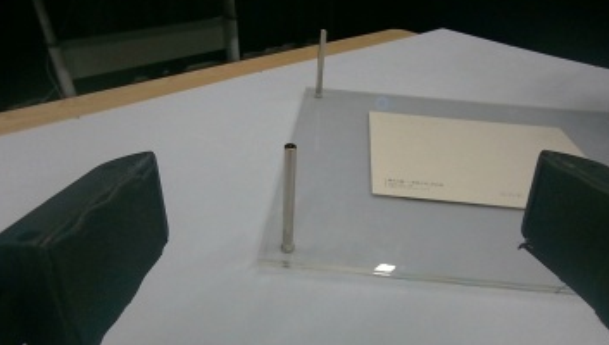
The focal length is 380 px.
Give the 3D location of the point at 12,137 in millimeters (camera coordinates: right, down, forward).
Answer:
(-237, -29, 314)

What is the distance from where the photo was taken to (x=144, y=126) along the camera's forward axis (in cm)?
33.4

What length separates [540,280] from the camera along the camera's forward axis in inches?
7.83

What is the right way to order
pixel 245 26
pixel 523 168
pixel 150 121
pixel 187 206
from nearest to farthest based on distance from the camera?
1. pixel 187 206
2. pixel 523 168
3. pixel 150 121
4. pixel 245 26

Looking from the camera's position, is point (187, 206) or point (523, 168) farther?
point (523, 168)

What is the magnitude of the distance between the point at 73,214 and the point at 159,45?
1839 millimetres

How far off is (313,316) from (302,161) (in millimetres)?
139

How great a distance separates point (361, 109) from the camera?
1.234 ft

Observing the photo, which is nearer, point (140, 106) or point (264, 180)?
point (264, 180)

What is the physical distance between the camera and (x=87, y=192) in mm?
69

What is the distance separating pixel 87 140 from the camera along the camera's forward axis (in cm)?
31.2

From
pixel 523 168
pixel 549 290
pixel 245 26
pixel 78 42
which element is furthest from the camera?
pixel 245 26

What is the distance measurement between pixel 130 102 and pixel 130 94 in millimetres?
27

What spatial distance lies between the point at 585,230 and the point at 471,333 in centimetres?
12.4

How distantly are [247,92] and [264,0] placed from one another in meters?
2.156

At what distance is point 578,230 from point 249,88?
376 millimetres

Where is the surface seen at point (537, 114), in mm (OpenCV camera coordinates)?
(246, -61, 385)

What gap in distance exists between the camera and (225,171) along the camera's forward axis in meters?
0.280

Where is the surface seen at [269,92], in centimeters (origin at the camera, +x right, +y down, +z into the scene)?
(-3.7, -8.6, 40.7)

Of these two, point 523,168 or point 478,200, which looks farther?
point 523,168

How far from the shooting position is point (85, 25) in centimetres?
171.9

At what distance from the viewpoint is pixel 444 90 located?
0.430 m

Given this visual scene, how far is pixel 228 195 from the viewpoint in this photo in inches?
10.07
